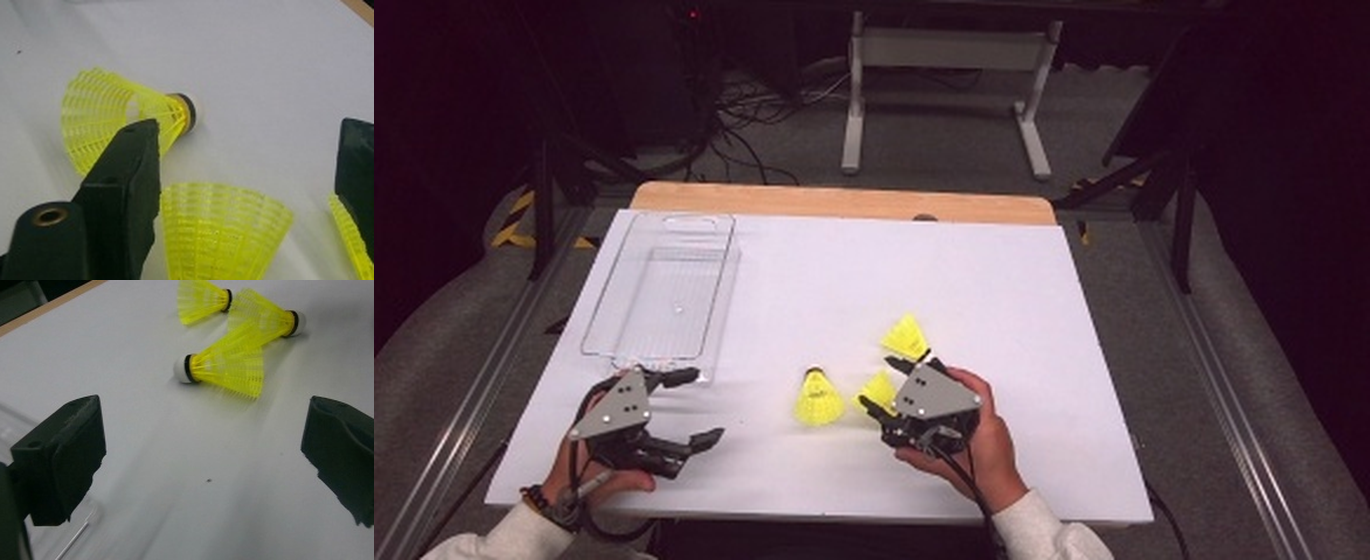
**Question:** The flared skirt near column 220, row 250 from the spot at column 311, row 189, distance, in cm? Leave out the unit.
**Answer:** 11.5

**Question:** The spot at column 34, row 196 from the spot at column 54, row 141, distance, in cm? Leave out the unit.
**Answer:** 3.5

**Question:** The spot at column 315, row 228 from the spot at column 80, row 207, distance, in cm? Leave out the unit.
**Answer:** 18.7

**Question:** The spot at column 345, row 0 from the spot at column 216, row 31, distance, in cm? Leave out the unit.
**Answer:** 27.2

**Question:** What's the distance from my viewpoint to the flared skirt near column 220, row 250, in cm? Leave out the unit.
**Answer:** 14.9

**Question:** distance from camera to the spot at column 311, row 189, in cm? Leave out the unit.
**Answer:** 24.0

**Question:** distance camera the spot at column 315, row 228
(Unit: cm) Leave out the unit.
**Answer:** 22.2

